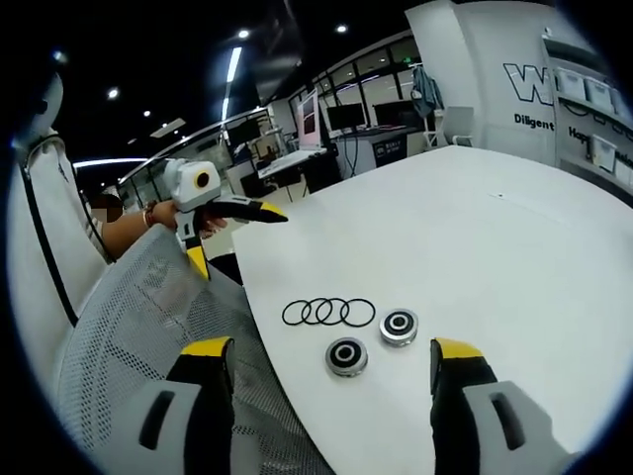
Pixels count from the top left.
Relative to the spot at pixel (344, 341), the spot at pixel (382, 298) is further back by 5.8 centimetres.
The vector from the spot at pixel (382, 298) to the wheels at (346, 357) has a length of 10.0 centimetres.
From the lens, the wheels at (346, 357) is about 18.1 centimetres away.
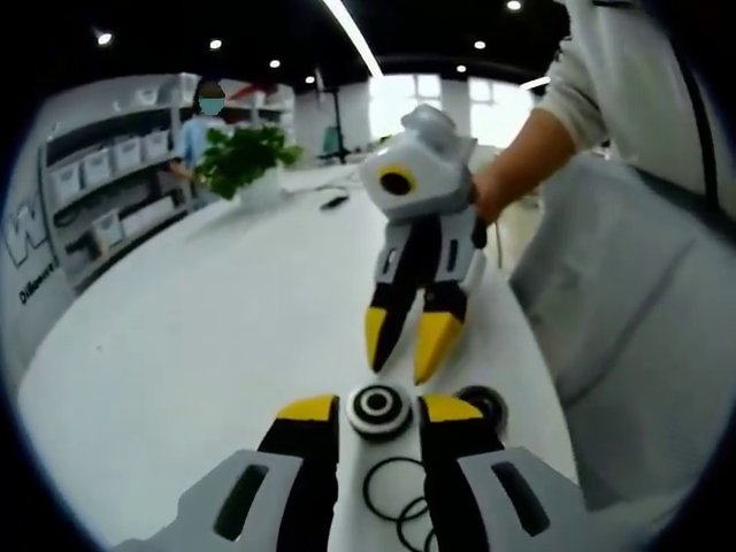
Relative to the spot at pixel (514, 359), the spot at pixel (298, 224) is further back by 33.6 centimetres.
The vector from the spot at pixel (281, 365) to the spot at pixel (290, 315) has a length of 6.9 centimetres.
From the lens, the spot at pixel (290, 315) is about 25.1 centimetres away.
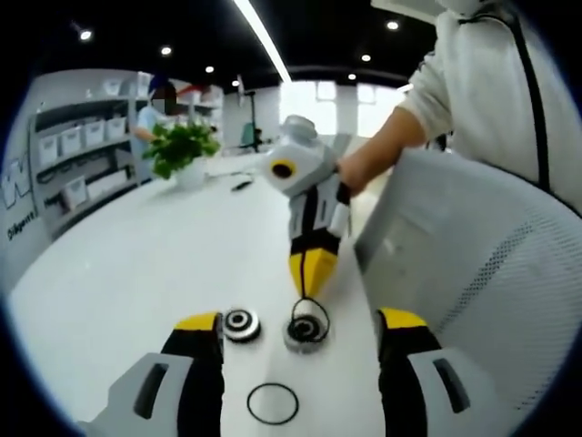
Relative to the spot at pixel (385, 133), the spot at pixel (165, 250) is further back by 4.6 centimetres.
The vector from the spot at pixel (385, 133) to the spot at pixel (273, 274) has a length of 28.4 centimetres.
From the lens, the spot at pixel (364, 97) is about 418.8 centimetres away.
